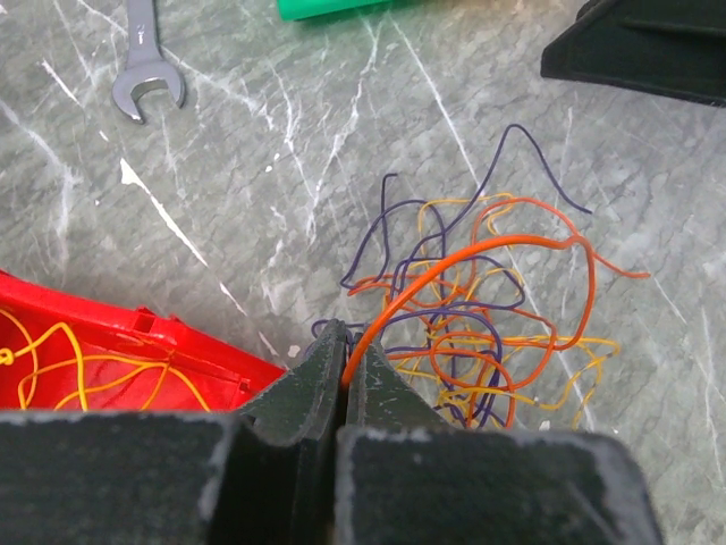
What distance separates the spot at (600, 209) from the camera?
0.304 metres
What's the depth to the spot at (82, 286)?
0.294 metres
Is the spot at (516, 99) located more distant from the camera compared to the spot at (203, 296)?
yes
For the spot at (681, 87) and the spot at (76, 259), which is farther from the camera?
the spot at (76, 259)
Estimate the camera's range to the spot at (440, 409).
0.263 metres
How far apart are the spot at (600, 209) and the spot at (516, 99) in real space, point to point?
0.097 metres
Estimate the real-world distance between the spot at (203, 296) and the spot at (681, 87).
0.255 metres
